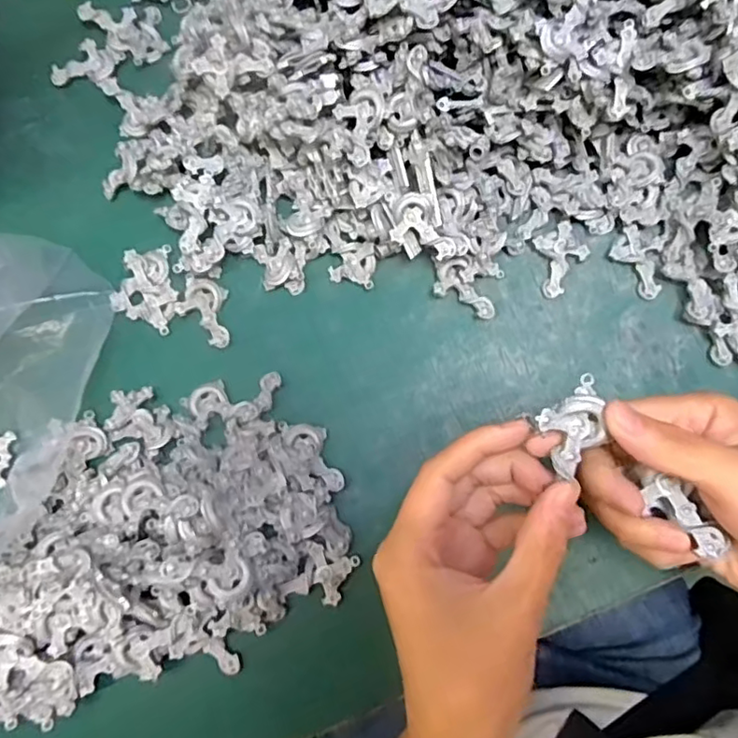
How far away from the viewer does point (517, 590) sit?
21.4cm

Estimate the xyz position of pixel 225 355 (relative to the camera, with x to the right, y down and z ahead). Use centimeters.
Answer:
(-9.0, -0.9, 37.6)

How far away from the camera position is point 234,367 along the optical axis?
0.373 m

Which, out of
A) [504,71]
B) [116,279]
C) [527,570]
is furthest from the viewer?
[116,279]

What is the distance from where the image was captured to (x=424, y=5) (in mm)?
341

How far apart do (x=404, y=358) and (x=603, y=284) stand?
13.3 cm

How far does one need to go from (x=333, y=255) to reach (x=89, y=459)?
193 millimetres

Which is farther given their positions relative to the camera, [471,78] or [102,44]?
[102,44]

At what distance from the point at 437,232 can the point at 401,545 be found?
0.663ft

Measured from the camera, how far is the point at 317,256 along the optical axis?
0.380 m

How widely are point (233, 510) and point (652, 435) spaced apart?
20.8 centimetres

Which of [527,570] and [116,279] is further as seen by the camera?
[116,279]

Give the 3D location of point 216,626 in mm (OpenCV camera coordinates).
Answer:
(-85, 143, 331)

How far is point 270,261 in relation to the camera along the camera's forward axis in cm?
37.9

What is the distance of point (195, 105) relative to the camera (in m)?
0.398

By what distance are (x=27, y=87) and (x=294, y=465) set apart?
0.334m

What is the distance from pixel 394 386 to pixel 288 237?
0.115 metres

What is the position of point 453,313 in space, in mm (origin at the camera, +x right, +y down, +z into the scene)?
(53, -35, 373)

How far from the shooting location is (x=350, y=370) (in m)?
0.371

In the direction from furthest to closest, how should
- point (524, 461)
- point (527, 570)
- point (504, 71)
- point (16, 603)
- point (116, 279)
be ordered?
point (116, 279) > point (504, 71) > point (16, 603) > point (524, 461) > point (527, 570)

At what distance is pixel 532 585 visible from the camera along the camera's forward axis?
214mm

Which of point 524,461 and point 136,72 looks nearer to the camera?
point 524,461

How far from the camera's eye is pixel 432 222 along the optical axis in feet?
1.173
